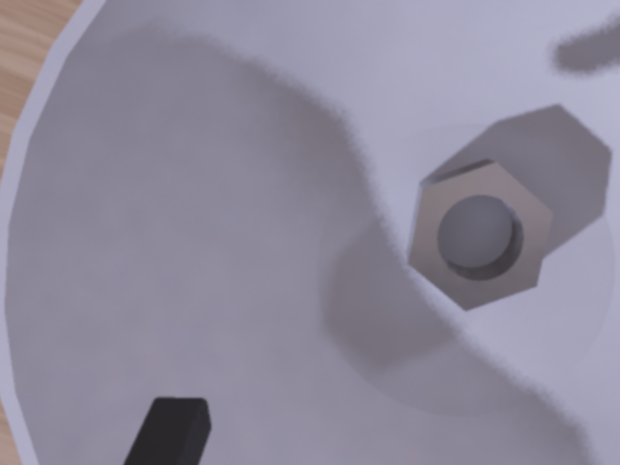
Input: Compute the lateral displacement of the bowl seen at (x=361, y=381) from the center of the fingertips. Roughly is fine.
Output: left by 1 inch
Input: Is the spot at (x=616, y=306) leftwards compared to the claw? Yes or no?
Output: no
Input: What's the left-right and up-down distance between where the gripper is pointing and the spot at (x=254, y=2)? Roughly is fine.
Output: left by 2 inches / up by 2 inches
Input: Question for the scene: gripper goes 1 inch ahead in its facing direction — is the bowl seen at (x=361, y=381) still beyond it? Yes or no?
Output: yes
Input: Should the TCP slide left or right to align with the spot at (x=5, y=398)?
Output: left
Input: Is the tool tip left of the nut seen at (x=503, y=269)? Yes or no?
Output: yes
